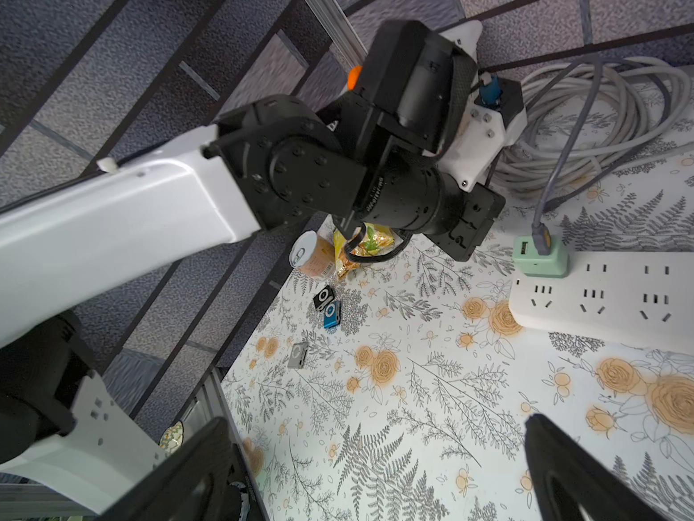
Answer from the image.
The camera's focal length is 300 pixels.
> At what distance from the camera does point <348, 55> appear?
About 67.8 centimetres
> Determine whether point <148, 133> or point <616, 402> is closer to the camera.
Point <616, 402>
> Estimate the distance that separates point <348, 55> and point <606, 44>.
About 48.6 centimetres
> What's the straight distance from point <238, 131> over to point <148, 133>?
About 48.2 centimetres
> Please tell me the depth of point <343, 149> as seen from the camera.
About 19.9 centimetres
